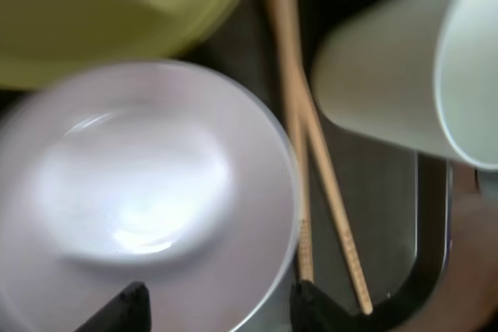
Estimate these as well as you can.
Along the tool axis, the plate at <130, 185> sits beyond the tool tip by 69 mm.
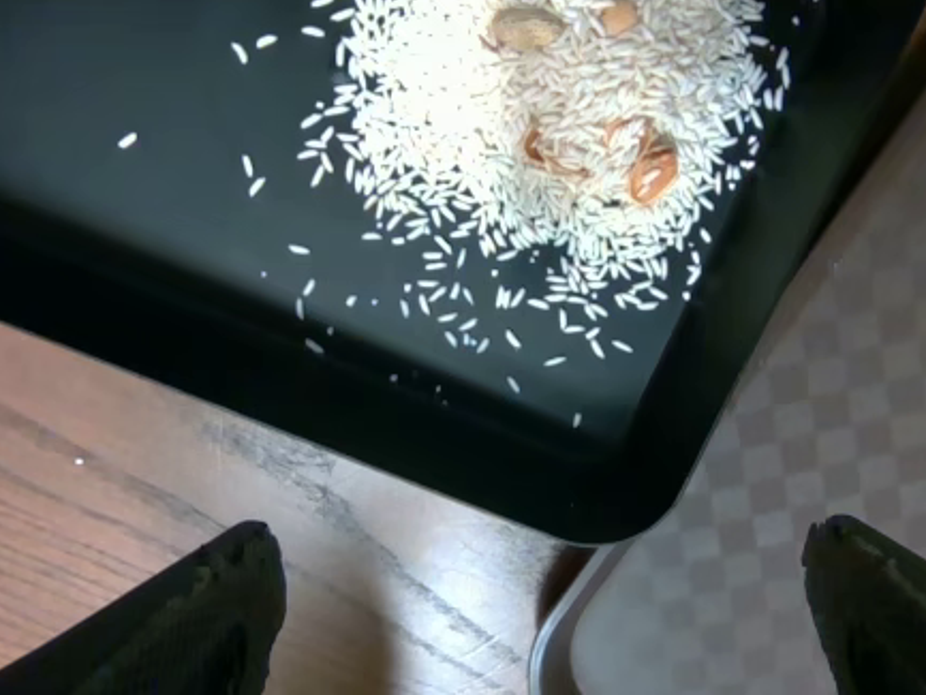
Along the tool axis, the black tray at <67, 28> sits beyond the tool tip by 142 mm.
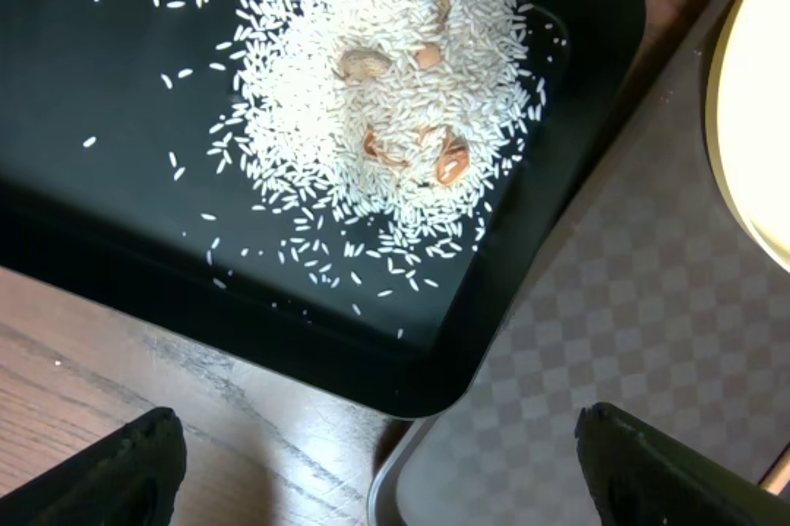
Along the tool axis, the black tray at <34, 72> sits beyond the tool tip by 140 mm.
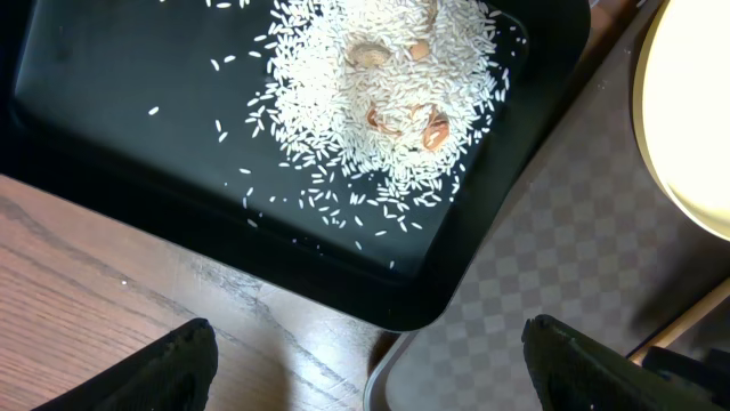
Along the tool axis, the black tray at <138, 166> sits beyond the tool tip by 126 mm.
